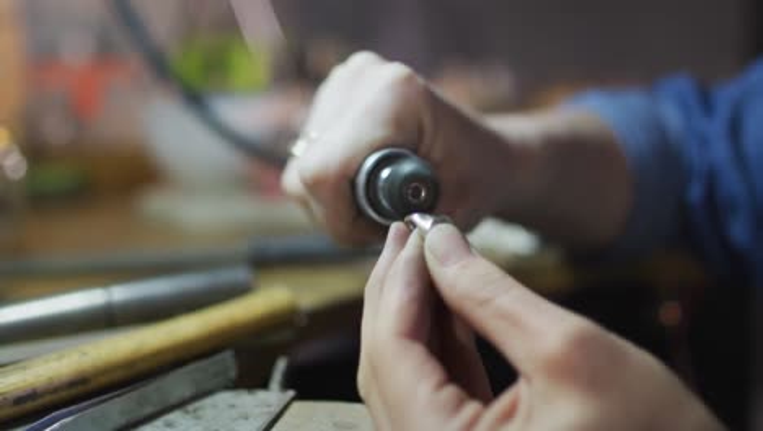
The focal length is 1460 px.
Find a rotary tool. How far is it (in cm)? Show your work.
Pixel: (395, 185)
Edge pixels: (356, 190), (436, 182)
Span in the image = √((436 − 356)² + (190 − 182)²) = 80 px
Physical span ≈ 3.0 cm
Distance = focal length × physical span / span in the image = 1460 × 3.0 / 80 = 54.8 cm
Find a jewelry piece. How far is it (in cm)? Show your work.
Pixel: (424, 222)
Edge pixels: (406, 224), (452, 221)
Span in the image = √((452 − 406)² + (224 − 221)²) = 46 px
Physical span ≈ 1.6 cm
Distance = focal length × physical span / span in the image = 1460 × 1.6 / 46 = 50.8 cm
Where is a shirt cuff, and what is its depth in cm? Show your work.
Pixel: (644, 164)
Edge pixels: (630, 92), (659, 245)
Span in the image = √((659 − 630)² + (245 − 92)²) = 156 px
Physical span ≈ 8.5 cm
Distance = focal length × physical span / span in the image = 1460 × 8.5 / 156 = 79.6 cm
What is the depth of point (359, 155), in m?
0.577
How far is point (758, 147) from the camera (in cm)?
78.6
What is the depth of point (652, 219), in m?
0.798
